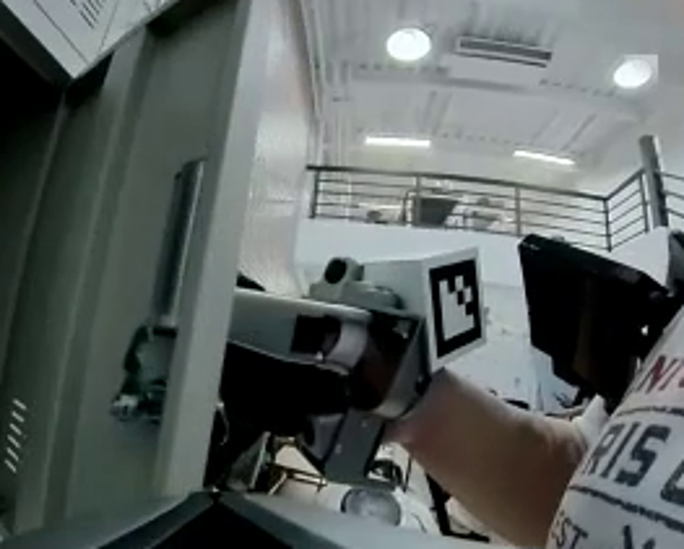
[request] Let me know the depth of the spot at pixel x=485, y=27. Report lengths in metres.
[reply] About 4.789 metres.
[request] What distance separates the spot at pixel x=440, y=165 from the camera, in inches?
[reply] Its depth is about 238.2 inches.
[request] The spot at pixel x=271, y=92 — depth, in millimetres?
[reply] 3068 millimetres or so.
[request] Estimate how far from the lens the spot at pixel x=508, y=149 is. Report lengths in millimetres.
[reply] It's 6191 millimetres away.
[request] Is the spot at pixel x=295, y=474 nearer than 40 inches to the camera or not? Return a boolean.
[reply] False
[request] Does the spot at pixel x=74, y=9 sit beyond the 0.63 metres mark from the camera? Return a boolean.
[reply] False
